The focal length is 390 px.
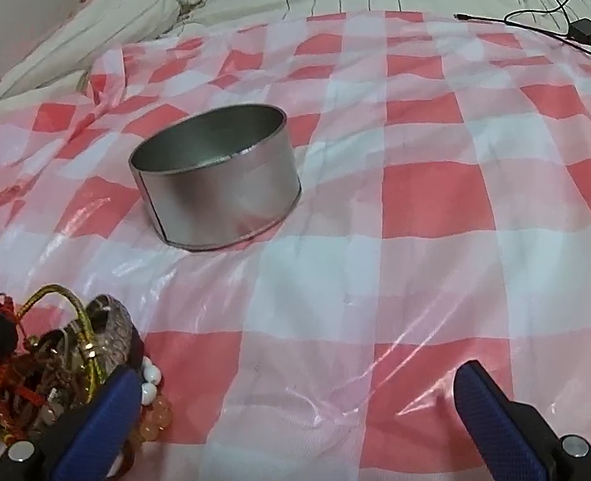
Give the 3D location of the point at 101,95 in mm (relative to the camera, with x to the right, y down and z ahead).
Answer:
(-251, -191, 431)

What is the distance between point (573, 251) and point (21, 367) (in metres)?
0.26

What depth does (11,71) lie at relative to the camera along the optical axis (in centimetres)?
54.2

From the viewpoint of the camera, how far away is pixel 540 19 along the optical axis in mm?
482

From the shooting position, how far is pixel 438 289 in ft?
0.51

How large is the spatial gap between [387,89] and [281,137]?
0.16 meters

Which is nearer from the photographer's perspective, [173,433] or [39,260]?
[173,433]

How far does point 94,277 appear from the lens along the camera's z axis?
0.20m

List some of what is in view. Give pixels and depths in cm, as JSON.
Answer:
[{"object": "red-checked plastic sheet", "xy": [422, 218], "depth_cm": 18.5}]

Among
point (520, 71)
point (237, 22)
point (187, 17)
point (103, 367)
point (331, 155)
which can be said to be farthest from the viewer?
point (187, 17)

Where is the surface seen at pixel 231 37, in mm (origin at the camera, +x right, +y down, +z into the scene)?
(-95, -304, 516)

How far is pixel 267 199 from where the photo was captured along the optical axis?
0.696ft

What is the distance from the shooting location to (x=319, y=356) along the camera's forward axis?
149mm

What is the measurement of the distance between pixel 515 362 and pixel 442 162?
12.5cm

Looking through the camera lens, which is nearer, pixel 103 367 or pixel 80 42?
pixel 103 367

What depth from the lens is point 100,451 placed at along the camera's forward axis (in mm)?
77

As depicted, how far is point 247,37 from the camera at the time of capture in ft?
1.67

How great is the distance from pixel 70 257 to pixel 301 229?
14.8 cm
